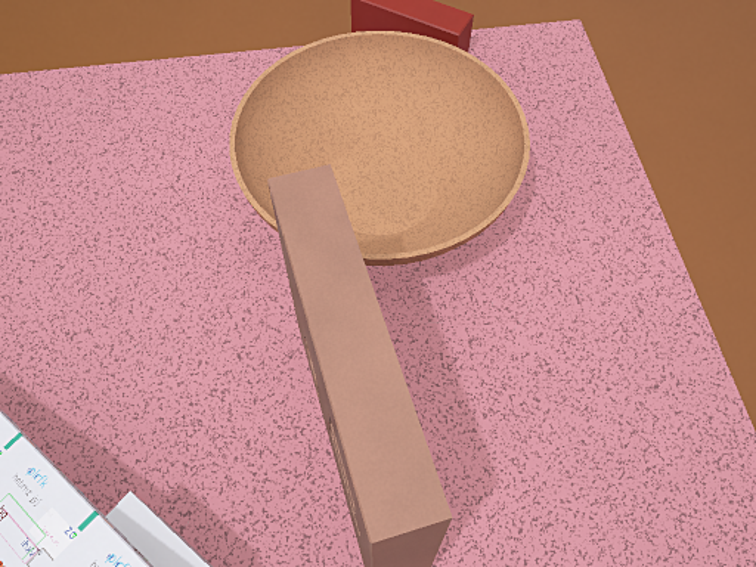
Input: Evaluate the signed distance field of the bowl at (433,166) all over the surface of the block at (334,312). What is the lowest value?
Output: 5 millimeters
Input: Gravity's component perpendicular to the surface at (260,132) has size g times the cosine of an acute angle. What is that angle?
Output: 53 degrees
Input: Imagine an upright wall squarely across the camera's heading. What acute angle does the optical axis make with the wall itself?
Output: 30 degrees
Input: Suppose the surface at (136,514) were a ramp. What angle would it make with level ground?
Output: 0 degrees
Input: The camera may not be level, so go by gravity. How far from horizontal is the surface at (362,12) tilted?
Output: 90 degrees
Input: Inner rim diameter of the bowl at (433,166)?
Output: 133 millimeters
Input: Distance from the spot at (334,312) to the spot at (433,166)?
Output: 179 millimeters
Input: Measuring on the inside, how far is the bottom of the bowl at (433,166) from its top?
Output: 40 millimeters
